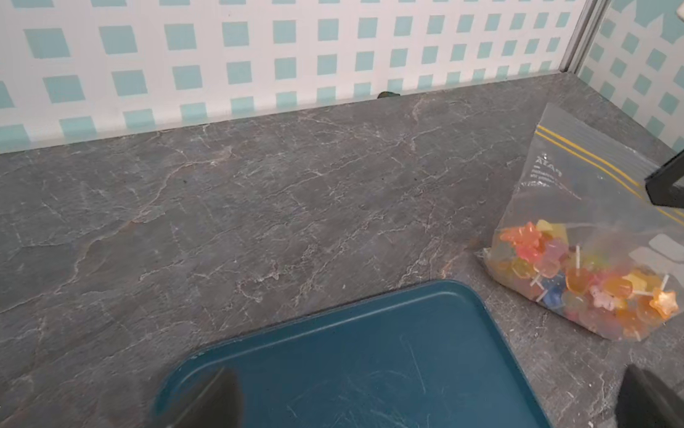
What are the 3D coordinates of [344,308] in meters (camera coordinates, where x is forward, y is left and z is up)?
(0.384, -0.006, -0.076)

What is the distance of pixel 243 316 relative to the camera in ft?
1.271

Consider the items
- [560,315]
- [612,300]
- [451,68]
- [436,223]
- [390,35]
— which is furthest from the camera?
[451,68]

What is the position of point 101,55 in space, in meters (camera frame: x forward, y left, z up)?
(0.500, 0.256, 0.167)

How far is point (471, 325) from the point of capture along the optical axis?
381 mm

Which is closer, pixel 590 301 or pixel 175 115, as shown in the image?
pixel 590 301

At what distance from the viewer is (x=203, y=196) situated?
1.551ft

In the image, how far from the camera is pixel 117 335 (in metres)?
0.375

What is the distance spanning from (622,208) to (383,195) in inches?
10.55

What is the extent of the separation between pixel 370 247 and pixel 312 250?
0.189 ft

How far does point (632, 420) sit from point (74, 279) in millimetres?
424

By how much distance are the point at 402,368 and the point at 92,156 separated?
38.7 cm

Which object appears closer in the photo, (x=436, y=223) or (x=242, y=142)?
(x=436, y=223)

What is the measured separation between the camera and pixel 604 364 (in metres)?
0.364

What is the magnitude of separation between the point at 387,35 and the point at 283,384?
46.7 centimetres

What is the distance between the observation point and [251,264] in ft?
1.377

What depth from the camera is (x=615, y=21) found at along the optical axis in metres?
0.679

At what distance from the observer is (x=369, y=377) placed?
1.144ft

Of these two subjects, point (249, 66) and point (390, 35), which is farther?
point (390, 35)

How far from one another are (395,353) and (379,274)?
0.078m

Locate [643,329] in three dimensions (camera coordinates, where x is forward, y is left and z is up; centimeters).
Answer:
(32.9, -26.2, -9.5)

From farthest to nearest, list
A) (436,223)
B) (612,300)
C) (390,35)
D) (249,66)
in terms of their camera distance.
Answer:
1. (390,35)
2. (249,66)
3. (436,223)
4. (612,300)

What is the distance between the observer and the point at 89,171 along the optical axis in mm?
486
